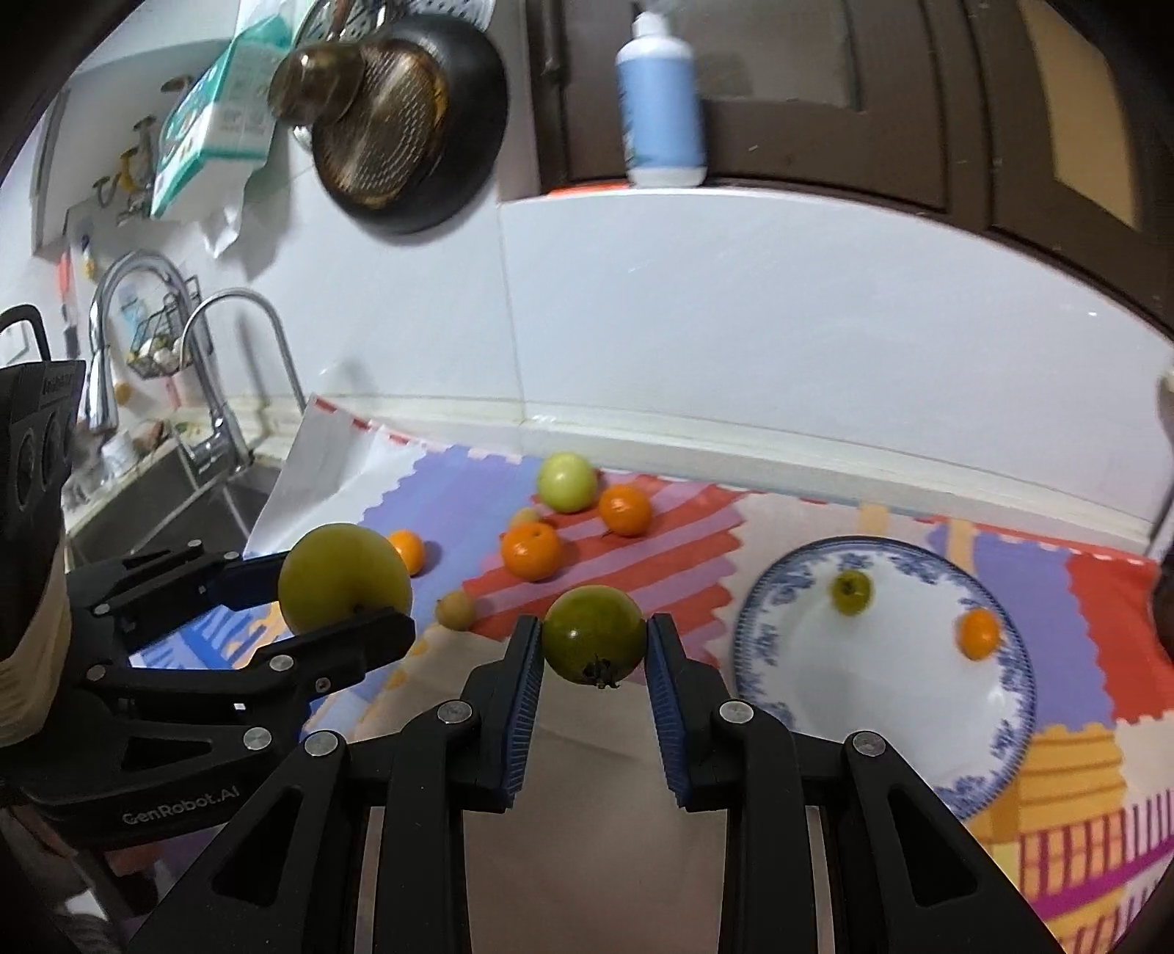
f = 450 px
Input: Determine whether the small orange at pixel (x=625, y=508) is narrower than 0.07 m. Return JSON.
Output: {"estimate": true}
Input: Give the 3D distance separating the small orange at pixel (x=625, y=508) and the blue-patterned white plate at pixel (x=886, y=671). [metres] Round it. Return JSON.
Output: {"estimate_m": 0.21}
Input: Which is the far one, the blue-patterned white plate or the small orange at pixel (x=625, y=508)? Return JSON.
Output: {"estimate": "small orange"}
